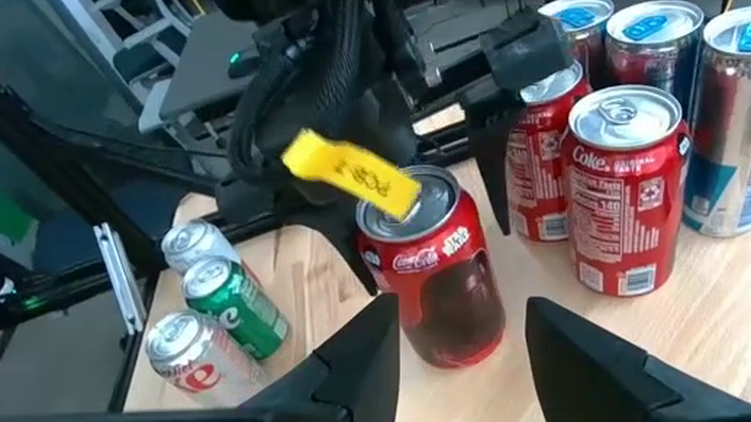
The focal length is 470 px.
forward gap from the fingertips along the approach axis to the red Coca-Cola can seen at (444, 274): 12 centimetres.
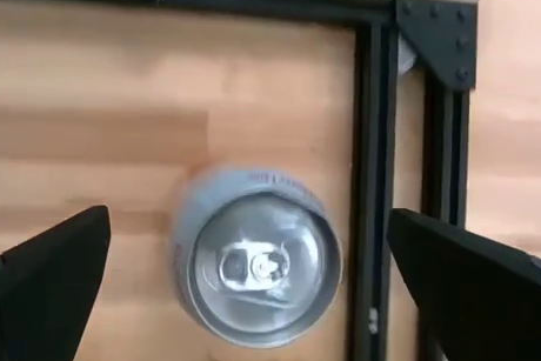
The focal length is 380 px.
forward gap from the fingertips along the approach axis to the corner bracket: 17 centimetres.
